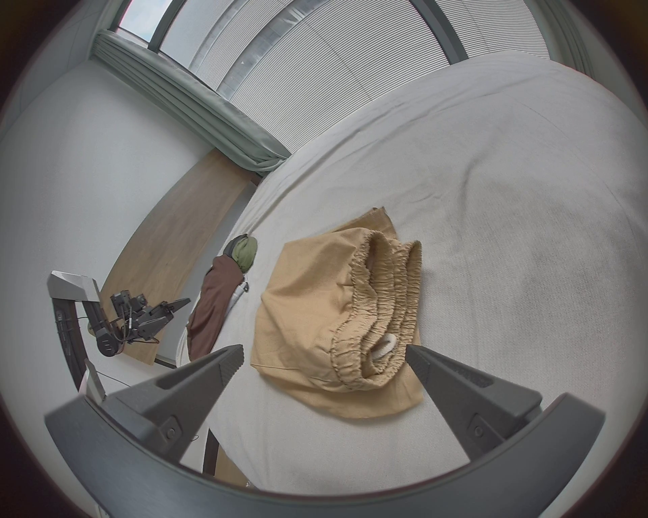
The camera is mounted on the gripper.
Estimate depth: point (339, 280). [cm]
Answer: 22.2
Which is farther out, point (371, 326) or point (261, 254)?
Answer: point (261, 254)
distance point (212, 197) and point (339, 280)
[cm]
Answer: 119.1
